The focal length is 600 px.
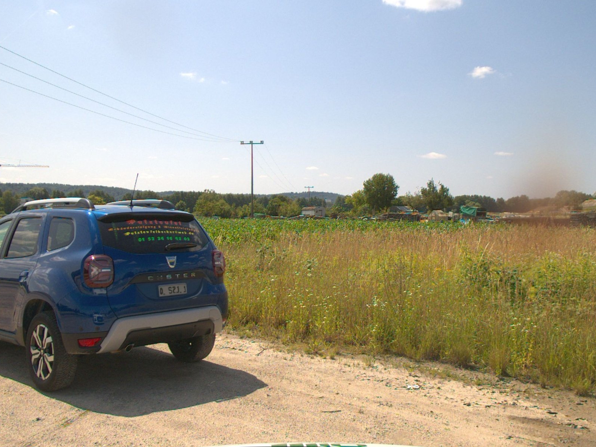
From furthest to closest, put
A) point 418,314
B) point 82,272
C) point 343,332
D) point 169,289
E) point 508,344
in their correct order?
point 343,332, point 418,314, point 508,344, point 169,289, point 82,272

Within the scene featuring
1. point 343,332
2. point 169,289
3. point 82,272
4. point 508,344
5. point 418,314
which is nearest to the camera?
point 82,272

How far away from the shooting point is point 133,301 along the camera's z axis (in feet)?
17.0

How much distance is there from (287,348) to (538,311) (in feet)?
9.41

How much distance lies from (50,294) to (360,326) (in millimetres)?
3833

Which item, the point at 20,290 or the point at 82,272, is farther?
the point at 20,290

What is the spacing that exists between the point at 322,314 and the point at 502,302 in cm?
220

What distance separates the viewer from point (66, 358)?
5028mm

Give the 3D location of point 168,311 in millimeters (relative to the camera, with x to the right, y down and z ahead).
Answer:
(-1164, 755, 5391)

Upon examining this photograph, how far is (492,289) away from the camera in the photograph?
27.9ft

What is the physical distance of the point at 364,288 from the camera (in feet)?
26.9

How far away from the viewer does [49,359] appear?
4.85 m

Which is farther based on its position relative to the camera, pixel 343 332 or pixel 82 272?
pixel 343 332

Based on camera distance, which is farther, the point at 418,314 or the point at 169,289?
the point at 418,314

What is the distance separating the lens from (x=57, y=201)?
5.89 metres

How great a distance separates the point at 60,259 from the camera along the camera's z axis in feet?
17.4

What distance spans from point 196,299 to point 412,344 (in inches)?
105

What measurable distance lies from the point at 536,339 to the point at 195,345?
3.59 metres

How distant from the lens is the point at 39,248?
5.59m

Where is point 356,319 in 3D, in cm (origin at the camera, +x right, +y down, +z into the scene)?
(73, 113, 751)

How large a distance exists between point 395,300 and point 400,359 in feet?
3.51

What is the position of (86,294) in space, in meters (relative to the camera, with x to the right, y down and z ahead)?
(-1.76, 0.57, 4.99)

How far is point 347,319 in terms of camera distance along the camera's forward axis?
755cm
